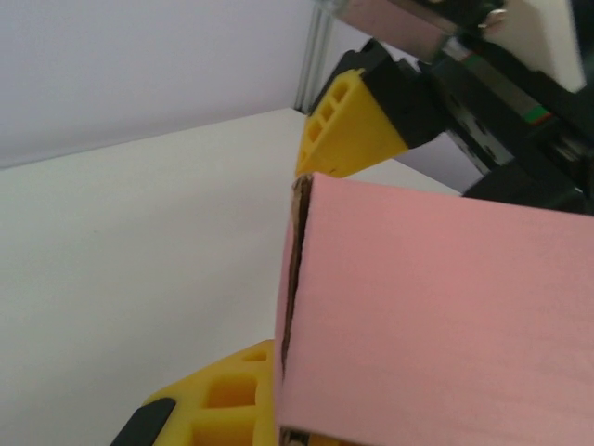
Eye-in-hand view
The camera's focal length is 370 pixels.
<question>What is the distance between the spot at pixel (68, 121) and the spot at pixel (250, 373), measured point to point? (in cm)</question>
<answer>approx. 55.9 cm</answer>
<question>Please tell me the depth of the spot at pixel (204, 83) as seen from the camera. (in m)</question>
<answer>approx. 0.645 m</answer>
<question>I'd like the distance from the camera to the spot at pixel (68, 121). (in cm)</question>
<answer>approx. 50.6 cm</answer>
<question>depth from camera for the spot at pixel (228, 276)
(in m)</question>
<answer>approx. 0.374 m</answer>
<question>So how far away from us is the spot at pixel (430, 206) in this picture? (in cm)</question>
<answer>approx. 6.1 cm</answer>
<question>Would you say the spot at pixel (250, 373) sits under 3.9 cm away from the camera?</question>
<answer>no</answer>
